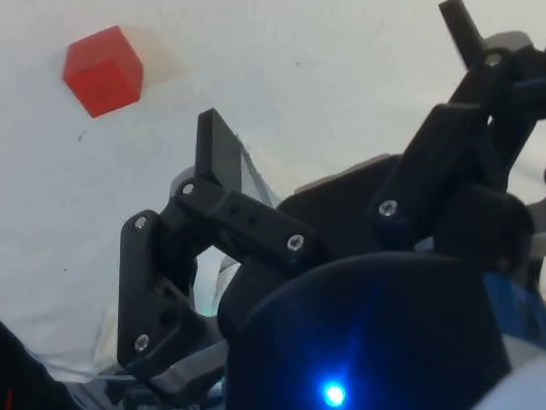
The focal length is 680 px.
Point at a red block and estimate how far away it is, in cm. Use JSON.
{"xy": [102, 69], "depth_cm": 56.7}
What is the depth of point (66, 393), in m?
1.17
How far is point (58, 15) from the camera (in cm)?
58.8
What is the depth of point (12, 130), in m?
0.67
